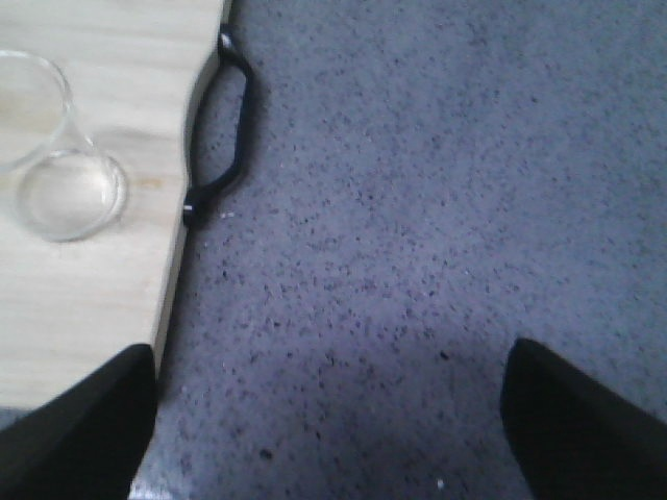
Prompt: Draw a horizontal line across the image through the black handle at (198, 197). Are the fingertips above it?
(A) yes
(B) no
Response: B

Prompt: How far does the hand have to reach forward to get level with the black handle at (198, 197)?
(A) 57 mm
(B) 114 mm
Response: B

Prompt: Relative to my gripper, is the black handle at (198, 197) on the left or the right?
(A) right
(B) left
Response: B

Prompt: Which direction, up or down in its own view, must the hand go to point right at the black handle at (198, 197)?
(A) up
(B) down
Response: A

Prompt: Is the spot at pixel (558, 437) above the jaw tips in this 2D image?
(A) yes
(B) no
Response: B

